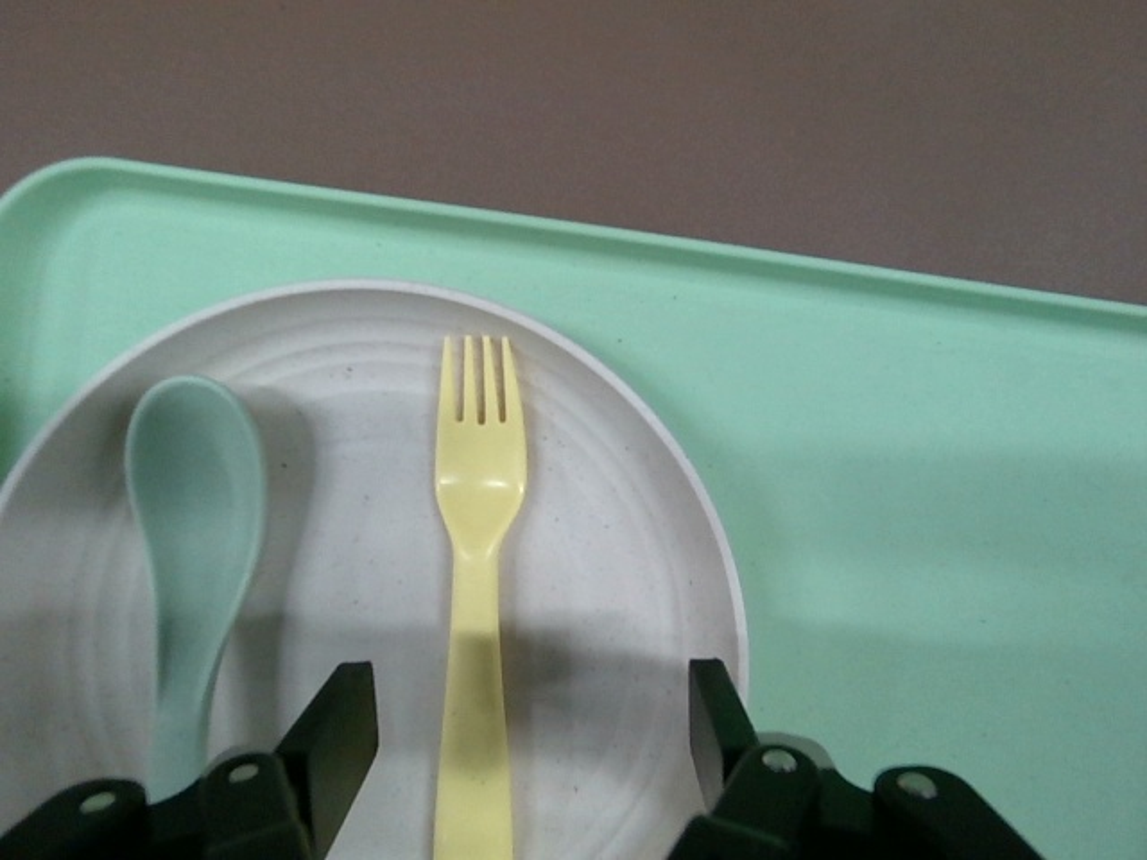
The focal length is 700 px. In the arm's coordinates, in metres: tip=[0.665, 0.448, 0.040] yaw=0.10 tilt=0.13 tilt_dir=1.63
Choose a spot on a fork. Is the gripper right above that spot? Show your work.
Fork: pixel (475, 592)
Where the gripper would land: (538, 643)
Offset right in the image ≈ -0.016 m
Offset up in the image ≈ 0.017 m
Image right, in the arm's axes = (cos(yaw), sin(yaw)) = (cos(0.10), sin(0.10)) = (0.995, 0.100)
Image up, in the arm's axes = (-sin(yaw), cos(yaw)) = (-0.100, 0.995)
Move = offset right × image right + offset up × image up = -0.016 × (0.995, 0.100) + 0.017 × (-0.100, 0.995) = (-0.018, 0.015) m
Target = tip + move = (0.665, 0.448) + (-0.018, 0.015) = (0.647, 0.463) m
Distance to move = √((-0.018)² + 0.015²) = 0.023 m
Lined up (within 0.02 m)? 0.023 ≥ 0.02, so no
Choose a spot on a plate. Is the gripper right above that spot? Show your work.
Plate: pixel (610, 538)
Where the gripper would land: (538, 643)
Offset right in the image ≈ 0.021 m
Offset up in the image ≈ 0.030 m
Image right, in the arm's axes = (cos(yaw), sin(yaw)) = (cos(0.10), sin(0.10)) = (0.995, 0.100)
Image up, in the arm's axes = (-sin(yaw), cos(yaw)) = (-0.100, 0.995)
Move = offset right × image right + offset up × image up = 0.021 × (0.995, 0.100) + 0.030 × (-0.100, 0.995) = (0.018, 0.032) m
Target = tip + move = (0.665, 0.448) + (0.018, 0.032) = (0.683, 0.480) m
Distance to move = √(0.018² + 0.032²) = 0.037 m
Lined up (within 0.02 m)? 0.037 ≥ 0.02, so no
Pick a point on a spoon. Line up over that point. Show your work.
Spoon: pixel (189, 520)
Where the gripper would land: (538, 643)
Offset right in the image ≈ -0.091 m
Offset up in the image ≈ 0.038 m
Image right, in the arm's axes = (cos(yaw), sin(yaw)) = (cos(0.10), sin(0.10)) = (0.995, 0.100)
Image up, in the arm's axes = (-sin(yaw), cos(yaw)) = (-0.100, 0.995)
Move = offset right × image right + offset up × image up = -0.091 × (0.995, 0.100) + 0.038 × (-0.100, 0.995) = (-0.094, 0.029) m
Target = tip + move = (0.665, 0.448) + (-0.094, 0.029) = (0.571, 0.477) m
Distance to move = √((-0.094)² + 0.029²) = 0.098 m
Lined up already (within 0.02 m)? 0.098 ≥ 0.02, so no
